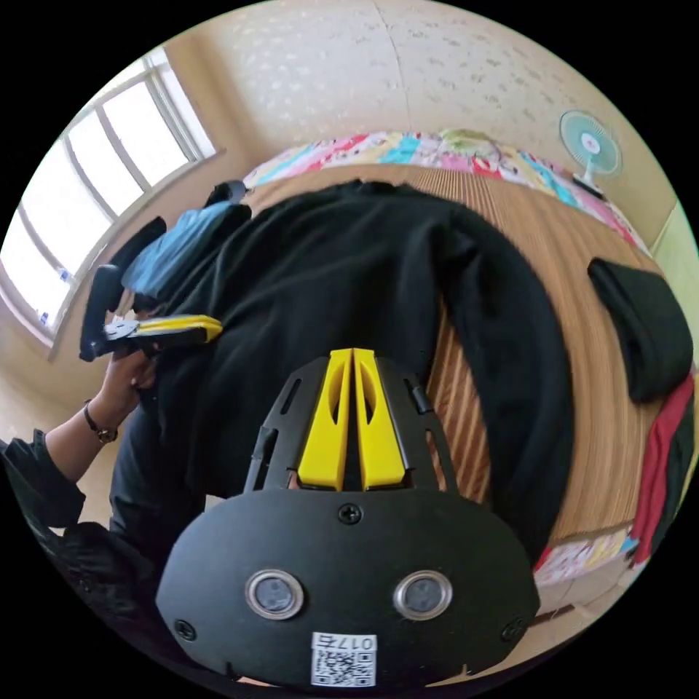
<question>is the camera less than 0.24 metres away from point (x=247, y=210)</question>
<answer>No.</answer>
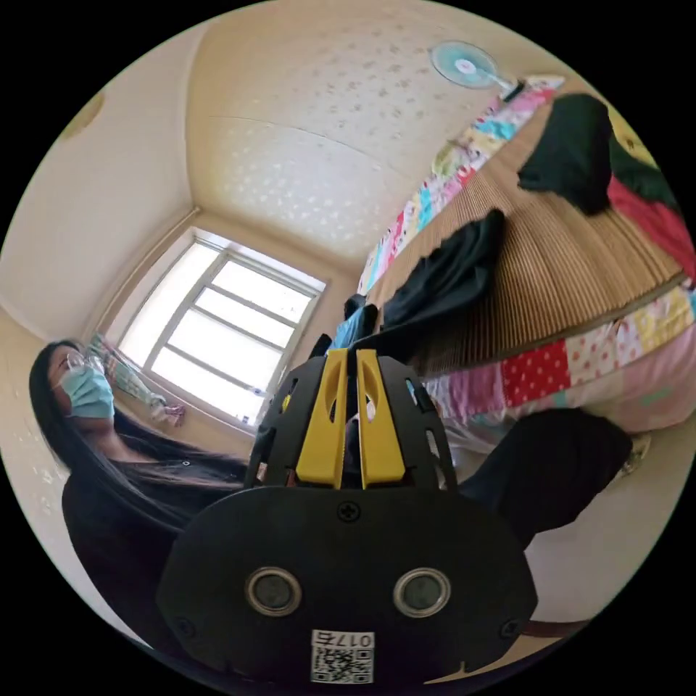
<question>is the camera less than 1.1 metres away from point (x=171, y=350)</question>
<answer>No.</answer>
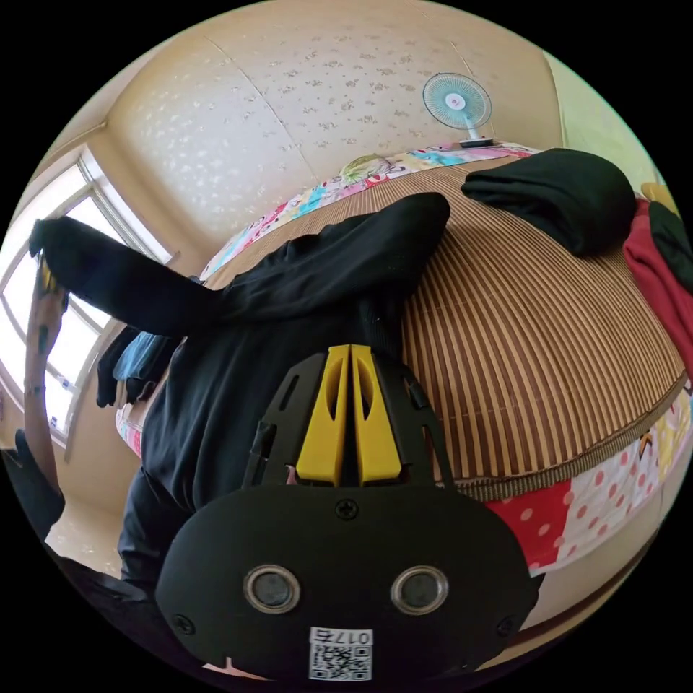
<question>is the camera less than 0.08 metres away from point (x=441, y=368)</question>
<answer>No.</answer>
